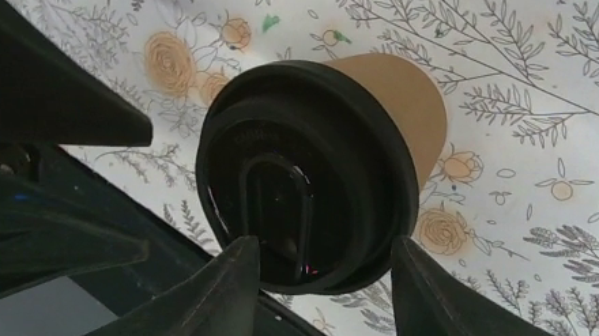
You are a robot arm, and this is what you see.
The distance from the fingertips to the black lid is 3.2 cm.
